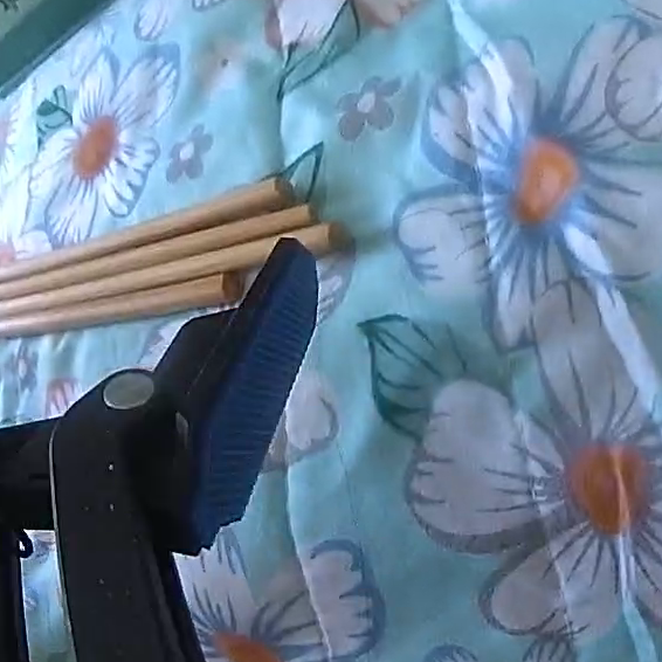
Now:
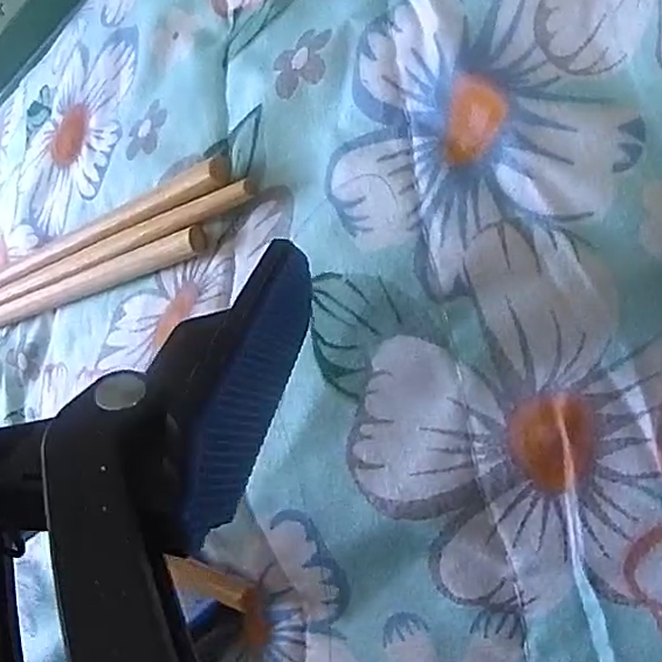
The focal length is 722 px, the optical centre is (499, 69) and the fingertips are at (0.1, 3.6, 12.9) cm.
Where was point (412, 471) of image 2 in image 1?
[473, 508]
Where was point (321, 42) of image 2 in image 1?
[389, 90]
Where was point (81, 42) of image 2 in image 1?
[108, 50]
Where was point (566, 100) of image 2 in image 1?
[632, 164]
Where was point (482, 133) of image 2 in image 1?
[553, 196]
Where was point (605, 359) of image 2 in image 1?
[656, 413]
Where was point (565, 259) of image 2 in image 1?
[621, 316]
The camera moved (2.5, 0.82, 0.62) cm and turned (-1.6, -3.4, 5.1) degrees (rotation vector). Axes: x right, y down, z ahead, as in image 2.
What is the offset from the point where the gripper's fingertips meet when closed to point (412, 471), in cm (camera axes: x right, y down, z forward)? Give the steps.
Match in image 1: (473, 508)
Lens distortion: too large to triangulate
Depth by eye ≈ 11.3 cm
Right of the camera ≈ -1.5 cm
Down from the camera ≈ 7.1 cm
Offset = (right, down, depth) - fingertips = (-1.5, 7.1, 11.3) - (0.1, 3.6, 12.9) = (-1.6, 3.5, -1.6) cm
Between the fingers? no
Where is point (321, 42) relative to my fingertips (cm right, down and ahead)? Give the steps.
Match in image 1: (389, 90)
Lens distortion: small
Without the rotation = (389, 90) rotated by (1.6, 3.4, -5.1) degrees = (434, 77)
Parallax in x = 434 - 321 = 113 px
Pixels from centre = 434 - 499 = -65 px
Depth = (focal length * move right - pixels from centre * move ahead) / parallax = (722 * 2.5 - (-65) * 0.62) / 113 = (1805 - (-40.3)) / 113 = 1845.3 / 113 = 16.3 cm
Right of the camera = (x - centre x) * depth / focal length = (321 - 499) * 16.3 / 722 = -4.0 cm
Down from the camera = (y - centre y) * depth / focal length = (42 - 69) * 16.3 / 722 = -0.6 cm
Offset = (right, down, depth) - fingertips = (-4.0, -0.6, 16.3) - (0.1, 3.6, 12.9) = (-4.1, -4.2, 3.4) cm
Between the fingers? no
